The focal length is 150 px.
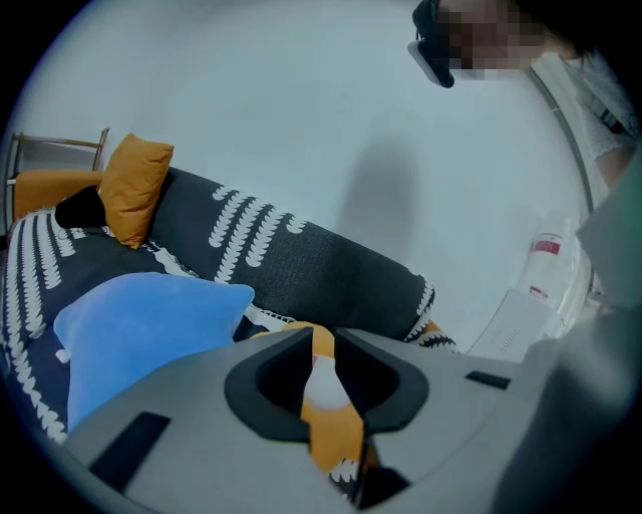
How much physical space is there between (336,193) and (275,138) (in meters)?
0.271

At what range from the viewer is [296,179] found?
42.3cm

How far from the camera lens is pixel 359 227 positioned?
1.468ft

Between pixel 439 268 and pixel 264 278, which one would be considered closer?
pixel 264 278

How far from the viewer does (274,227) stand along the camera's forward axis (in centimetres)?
38.6

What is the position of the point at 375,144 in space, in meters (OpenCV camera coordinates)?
(0.166, -0.358, 0.391)

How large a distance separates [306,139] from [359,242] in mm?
365

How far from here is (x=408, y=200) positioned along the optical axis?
42.4cm

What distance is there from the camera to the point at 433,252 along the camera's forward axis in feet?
1.489

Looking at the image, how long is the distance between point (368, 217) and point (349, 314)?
0.291 m

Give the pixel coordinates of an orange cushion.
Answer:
(135, 186)

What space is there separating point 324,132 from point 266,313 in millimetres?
568

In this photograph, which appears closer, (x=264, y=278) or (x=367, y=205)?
(x=264, y=278)

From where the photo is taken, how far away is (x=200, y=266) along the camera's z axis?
368 mm

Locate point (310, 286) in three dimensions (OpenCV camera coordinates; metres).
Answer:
(-0.031, 0.073, 0.390)

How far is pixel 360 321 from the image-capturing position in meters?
0.396

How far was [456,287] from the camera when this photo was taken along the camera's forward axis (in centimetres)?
47.6
